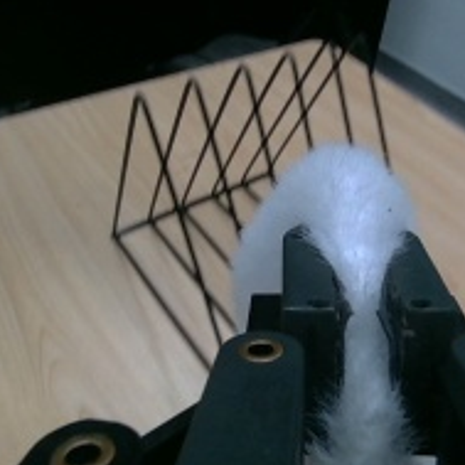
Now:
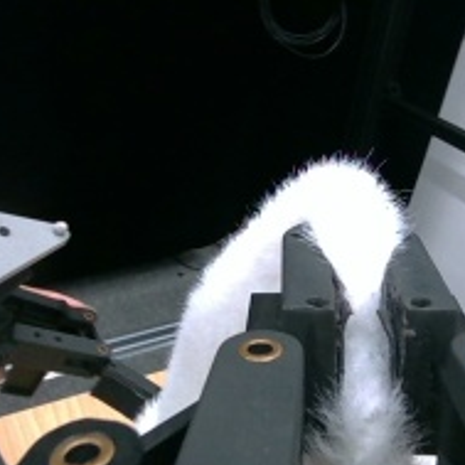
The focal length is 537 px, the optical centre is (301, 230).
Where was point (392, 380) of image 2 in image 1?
moved
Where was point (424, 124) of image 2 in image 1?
out of view
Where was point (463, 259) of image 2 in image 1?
[455, 37]
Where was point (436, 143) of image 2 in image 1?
out of view
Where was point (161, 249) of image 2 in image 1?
[145, 60]
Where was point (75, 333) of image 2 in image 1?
moved
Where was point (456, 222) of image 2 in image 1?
out of view
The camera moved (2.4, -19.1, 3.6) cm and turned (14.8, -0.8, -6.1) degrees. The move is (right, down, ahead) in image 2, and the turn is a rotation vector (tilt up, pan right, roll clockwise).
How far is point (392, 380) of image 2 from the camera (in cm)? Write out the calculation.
Same point in image 1: it moved, so can't triangulate
Estimated depth ≈ 8.6 cm
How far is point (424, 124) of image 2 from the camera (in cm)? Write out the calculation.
Same point in image 1: out of view, so can't triangulate
Estimated depth ≈ 132.1 cm
